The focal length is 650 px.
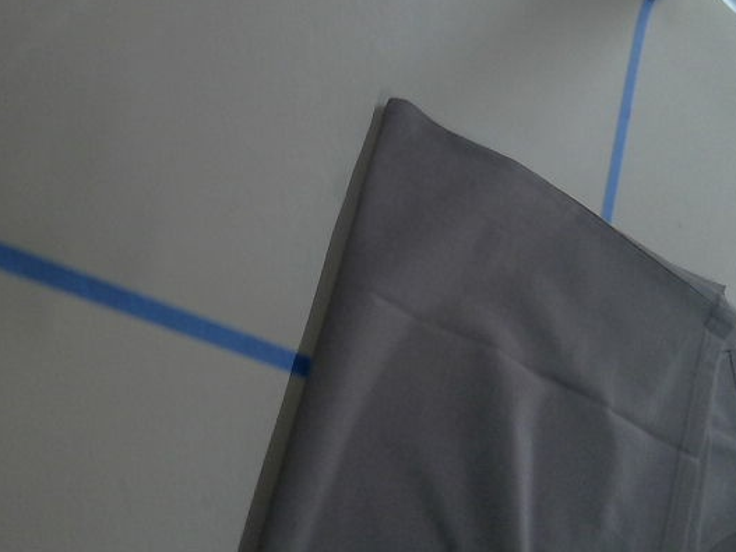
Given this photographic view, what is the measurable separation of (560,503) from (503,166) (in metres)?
0.196

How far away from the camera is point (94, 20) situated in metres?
0.269

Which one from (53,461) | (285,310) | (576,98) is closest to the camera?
(53,461)

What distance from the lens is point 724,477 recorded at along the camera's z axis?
1.472 ft

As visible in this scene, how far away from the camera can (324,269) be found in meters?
0.312

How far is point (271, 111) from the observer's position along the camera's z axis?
0.307m

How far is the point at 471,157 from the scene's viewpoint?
1.210ft

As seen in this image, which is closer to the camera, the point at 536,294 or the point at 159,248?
the point at 159,248

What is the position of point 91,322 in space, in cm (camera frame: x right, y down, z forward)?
(-11.0, 1.8, 25.6)

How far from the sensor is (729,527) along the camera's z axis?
0.446 metres

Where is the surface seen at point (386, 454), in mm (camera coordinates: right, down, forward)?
(9, 87, 319)

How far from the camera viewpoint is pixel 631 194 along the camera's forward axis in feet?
1.440

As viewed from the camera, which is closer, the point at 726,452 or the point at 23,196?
the point at 23,196

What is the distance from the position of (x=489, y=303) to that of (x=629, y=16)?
0.827ft

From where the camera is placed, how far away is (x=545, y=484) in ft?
1.211

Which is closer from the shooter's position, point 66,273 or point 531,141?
point 66,273

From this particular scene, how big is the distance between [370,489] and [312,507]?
0.031 meters

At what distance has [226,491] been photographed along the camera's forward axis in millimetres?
276

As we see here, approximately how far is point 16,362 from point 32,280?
31mm

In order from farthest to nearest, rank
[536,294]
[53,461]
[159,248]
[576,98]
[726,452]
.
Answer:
[726,452] → [576,98] → [536,294] → [159,248] → [53,461]

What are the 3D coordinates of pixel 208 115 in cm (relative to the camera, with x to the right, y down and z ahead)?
(-7.2, -7.3, 29.1)

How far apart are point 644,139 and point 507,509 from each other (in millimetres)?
269
